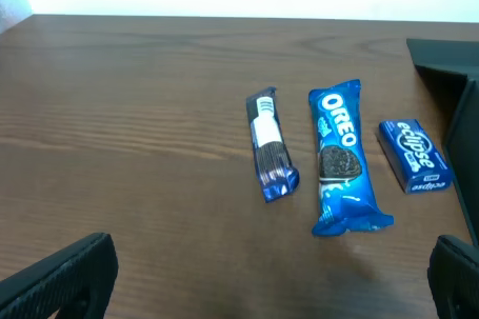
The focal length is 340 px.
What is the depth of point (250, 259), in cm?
25.5
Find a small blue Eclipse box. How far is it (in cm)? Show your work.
Location: (422, 172)
Edges: (392, 167), (433, 143)
Apparent span = sqrt((433 - 392)**2 + (167 - 143)**2) = 48 px
Real span ~ 4.3 cm
Distance = focal length * real span / apparent span = 340 * 4.3 / 48 = 30.5 cm
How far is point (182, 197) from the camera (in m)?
0.30
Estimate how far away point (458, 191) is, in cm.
29.8
